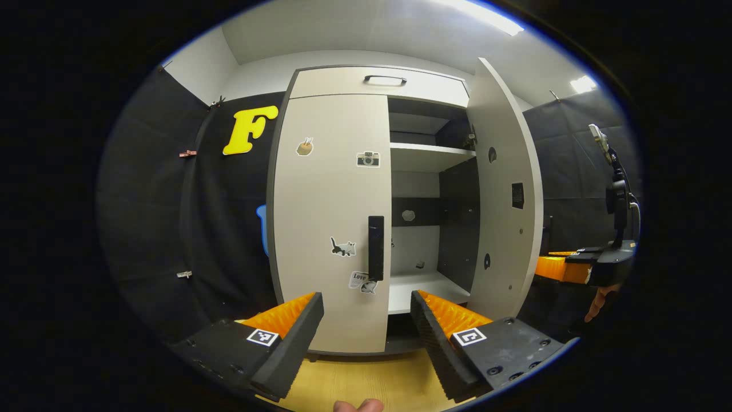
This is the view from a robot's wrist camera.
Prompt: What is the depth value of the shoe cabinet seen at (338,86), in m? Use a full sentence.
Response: From the lens, the shoe cabinet seen at (338,86) is about 0.382 meters away.

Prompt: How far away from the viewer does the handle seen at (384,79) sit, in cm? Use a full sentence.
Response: From the lens, the handle seen at (384,79) is about 38.9 centimeters away.

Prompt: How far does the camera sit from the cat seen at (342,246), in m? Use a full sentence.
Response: Along the camera's viewing axis, the cat seen at (342,246) is 0.374 meters out.

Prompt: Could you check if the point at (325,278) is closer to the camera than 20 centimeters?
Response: no

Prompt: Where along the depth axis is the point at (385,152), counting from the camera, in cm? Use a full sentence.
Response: In camera coordinates, the point at (385,152) has a depth of 38.0 centimeters.

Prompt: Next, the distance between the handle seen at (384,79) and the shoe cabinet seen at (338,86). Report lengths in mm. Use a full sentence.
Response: The estimated distance from the shoe cabinet seen at (338,86) to the handle seen at (384,79) is 131 millimeters.

